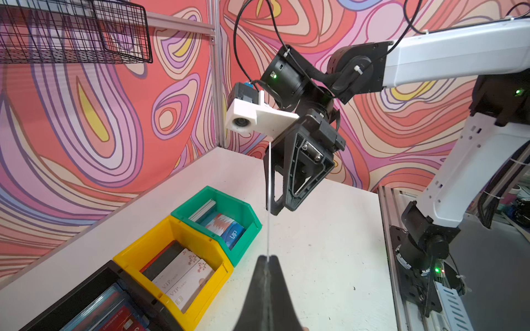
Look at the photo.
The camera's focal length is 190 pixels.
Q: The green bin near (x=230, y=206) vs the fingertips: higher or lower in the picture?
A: The green bin near (x=230, y=206) is higher in the picture.
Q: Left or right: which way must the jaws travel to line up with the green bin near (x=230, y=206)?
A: Hmm, left.
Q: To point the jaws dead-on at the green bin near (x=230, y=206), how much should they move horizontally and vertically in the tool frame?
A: In the gripper's own frame, pointing the fingers straight at the green bin near (x=230, y=206) calls for a shift of 9.4 centimetres to the left and 23.2 centimetres down.
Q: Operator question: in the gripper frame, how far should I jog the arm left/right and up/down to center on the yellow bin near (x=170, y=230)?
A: Move 22.3 centimetres to the left and 23.6 centimetres down.
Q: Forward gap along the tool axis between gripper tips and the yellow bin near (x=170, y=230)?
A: It's 25.5 centimetres.
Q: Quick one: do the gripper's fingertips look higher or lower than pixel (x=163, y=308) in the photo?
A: In the photo, the gripper's fingertips appear higher than pixel (x=163, y=308).
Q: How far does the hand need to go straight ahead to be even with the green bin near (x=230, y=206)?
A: 33.2 centimetres ahead.
